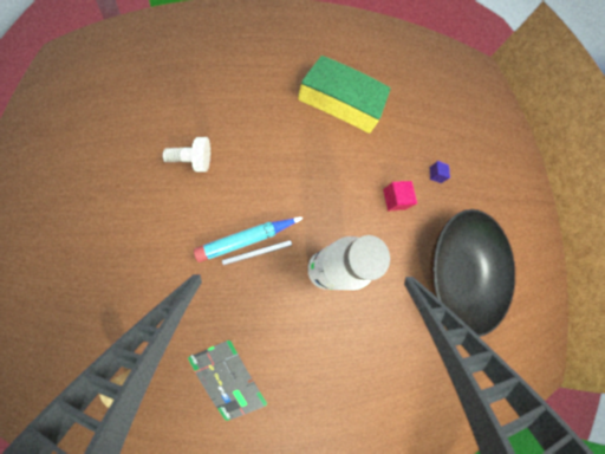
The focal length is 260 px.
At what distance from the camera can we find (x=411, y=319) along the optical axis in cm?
27.8

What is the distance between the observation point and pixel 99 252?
0.777 feet

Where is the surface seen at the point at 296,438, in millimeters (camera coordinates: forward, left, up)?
(224, 7, -242)

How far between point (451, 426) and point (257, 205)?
1.369 feet

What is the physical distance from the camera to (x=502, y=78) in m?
0.473

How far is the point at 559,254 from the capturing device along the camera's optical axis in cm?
36.1

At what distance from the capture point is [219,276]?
0.257 metres

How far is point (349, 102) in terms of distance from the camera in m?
0.291

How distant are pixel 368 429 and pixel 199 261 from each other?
0.926ft

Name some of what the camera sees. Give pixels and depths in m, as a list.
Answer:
- card [227, 381]: 0.230 m
- bottle [355, 260]: 0.164 m
- bowl [474, 270]: 0.304 m
- marker [241, 239]: 0.254 m
- cube [399, 195]: 0.280 m
- bolt [188, 155]: 0.255 m

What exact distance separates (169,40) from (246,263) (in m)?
0.409

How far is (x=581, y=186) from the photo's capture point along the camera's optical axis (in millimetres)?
313

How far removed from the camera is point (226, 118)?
0.986ft

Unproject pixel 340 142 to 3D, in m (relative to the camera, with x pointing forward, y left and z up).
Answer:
(0.317, -0.050, 0.110)

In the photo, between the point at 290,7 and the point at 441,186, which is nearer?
the point at 441,186

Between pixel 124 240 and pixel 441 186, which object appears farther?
pixel 441 186

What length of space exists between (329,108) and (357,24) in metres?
0.281

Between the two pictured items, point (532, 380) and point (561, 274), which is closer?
point (532, 380)
